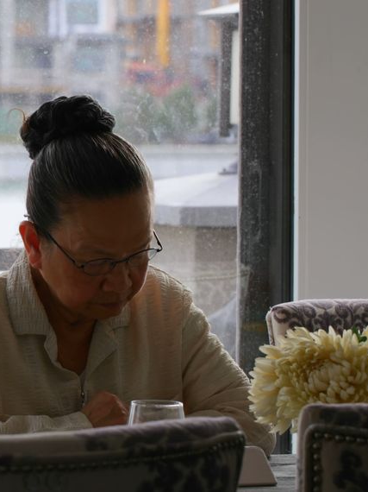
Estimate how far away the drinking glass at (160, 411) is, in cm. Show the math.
Opposite edges: (129, 413), (184, 406)
Physical span ≈ 5.7 cm
Span in pixels = √((184 - 129)² + (413 - 406)²) = 55 px
Focal length ≈ 2320 px
Distance = focal length · physical span / span in pixels = 2320 · 5.7 / 55 = 240.4 cm
